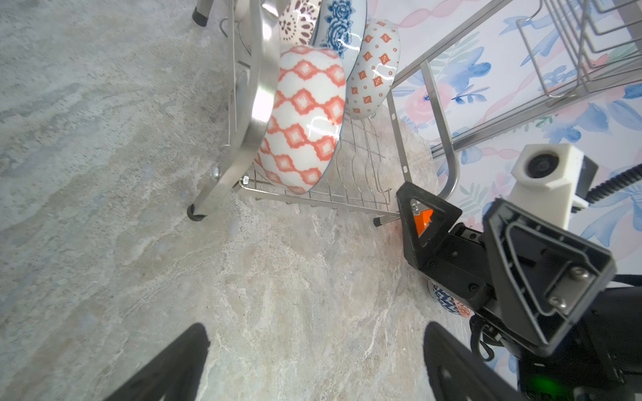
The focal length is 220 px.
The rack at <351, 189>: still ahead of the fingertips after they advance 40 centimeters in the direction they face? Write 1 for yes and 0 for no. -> 0
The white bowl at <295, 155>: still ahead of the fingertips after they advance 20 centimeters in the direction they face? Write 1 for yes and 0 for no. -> 0
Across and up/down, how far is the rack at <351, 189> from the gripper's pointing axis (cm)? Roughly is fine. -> Shift 6 centimeters to the right and 7 centimeters down.
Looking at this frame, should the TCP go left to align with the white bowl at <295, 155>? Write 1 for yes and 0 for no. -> 1
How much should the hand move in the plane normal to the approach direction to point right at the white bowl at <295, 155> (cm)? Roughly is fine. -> Left: 1 centimeter and up: 5 centimeters.
